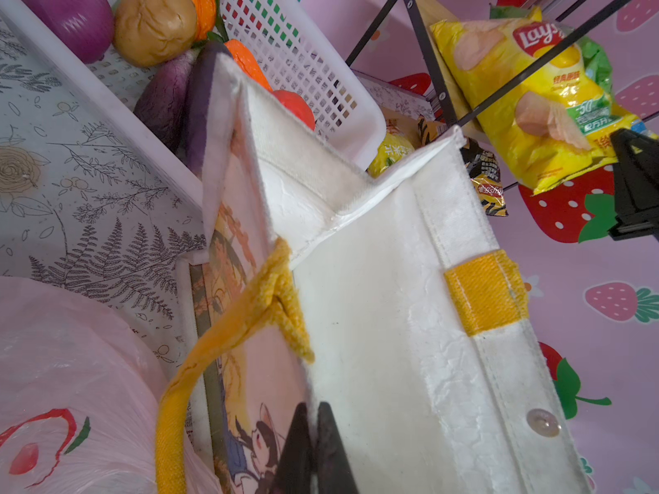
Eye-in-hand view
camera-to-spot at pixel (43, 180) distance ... 0.230 m
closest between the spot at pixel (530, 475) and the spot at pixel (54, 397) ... the spot at pixel (530, 475)
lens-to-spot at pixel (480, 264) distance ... 0.188 m
